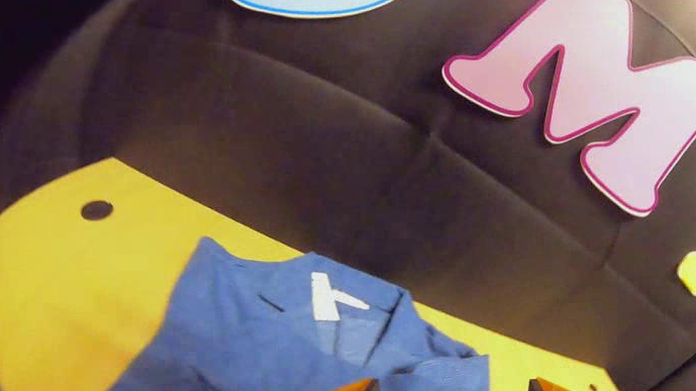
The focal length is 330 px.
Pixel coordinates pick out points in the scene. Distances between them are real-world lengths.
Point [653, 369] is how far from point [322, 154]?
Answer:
Roughly 36.2 inches
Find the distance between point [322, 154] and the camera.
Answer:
Roughly 14.5 inches
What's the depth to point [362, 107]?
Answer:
Roughly 13.5 inches
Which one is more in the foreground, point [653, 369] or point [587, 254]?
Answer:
Point [587, 254]
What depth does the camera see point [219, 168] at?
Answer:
Roughly 15.9 inches
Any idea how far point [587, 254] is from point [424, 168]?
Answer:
Roughly 10.6 inches
